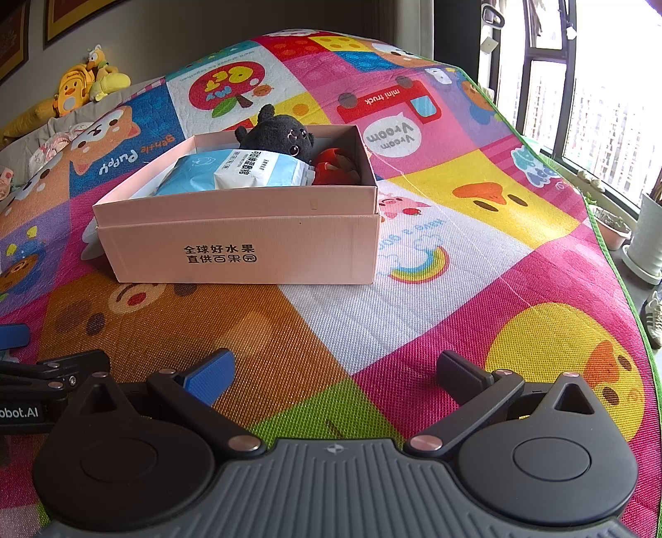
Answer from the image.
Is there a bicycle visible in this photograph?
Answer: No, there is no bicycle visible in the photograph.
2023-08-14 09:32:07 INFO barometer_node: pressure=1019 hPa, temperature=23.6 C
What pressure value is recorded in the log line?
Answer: The recorded pressure is 1019 hPa.
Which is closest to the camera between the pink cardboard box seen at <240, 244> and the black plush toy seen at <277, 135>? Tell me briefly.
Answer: The pink cardboard box.
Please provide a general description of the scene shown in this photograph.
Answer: The photograph shows an indoor space in which a brightly coloured, patterned mat is spread out beneath an open box holding several items. Dark gripper parts are visible along the lower edge, and stuffed toys rest in the background on the left. Daylight enters through a large window on the right.
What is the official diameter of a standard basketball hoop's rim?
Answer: The official inner diameter of a standard basketball rim is 18 inches, or approximately 46 centimetres.
